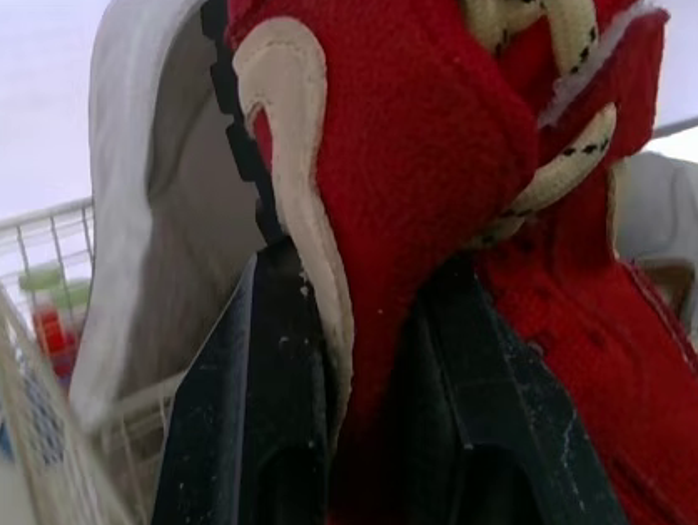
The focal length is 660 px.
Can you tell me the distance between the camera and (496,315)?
0.234 ft

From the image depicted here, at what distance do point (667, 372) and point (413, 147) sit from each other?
59mm

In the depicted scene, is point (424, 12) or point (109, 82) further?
point (109, 82)

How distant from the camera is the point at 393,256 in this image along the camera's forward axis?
0.067 meters

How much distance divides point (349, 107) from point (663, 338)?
0.210 ft

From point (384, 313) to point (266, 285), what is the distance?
1.3 cm

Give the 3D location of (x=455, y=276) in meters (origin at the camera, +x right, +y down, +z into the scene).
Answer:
(0.012, 0.001, 0.075)

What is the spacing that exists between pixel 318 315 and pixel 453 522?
0.077 ft

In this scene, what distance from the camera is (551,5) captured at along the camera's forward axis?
68mm

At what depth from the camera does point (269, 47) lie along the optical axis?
7.2 centimetres

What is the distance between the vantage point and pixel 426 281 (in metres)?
0.074

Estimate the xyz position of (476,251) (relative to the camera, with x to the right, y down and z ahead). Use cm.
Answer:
(1.6, -0.2, 8.5)

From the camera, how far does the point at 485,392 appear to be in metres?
0.064

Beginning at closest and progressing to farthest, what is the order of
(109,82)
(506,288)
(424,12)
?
(424,12) → (506,288) → (109,82)

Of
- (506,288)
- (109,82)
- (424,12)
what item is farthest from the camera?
(109,82)

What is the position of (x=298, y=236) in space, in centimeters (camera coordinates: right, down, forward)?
(-0.5, -0.3, 7.0)

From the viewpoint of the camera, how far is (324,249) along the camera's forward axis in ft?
0.219

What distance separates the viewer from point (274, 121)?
7.1 centimetres

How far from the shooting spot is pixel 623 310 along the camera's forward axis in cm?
10.0

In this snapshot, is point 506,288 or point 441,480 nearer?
point 441,480

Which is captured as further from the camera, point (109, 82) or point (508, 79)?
point (109, 82)
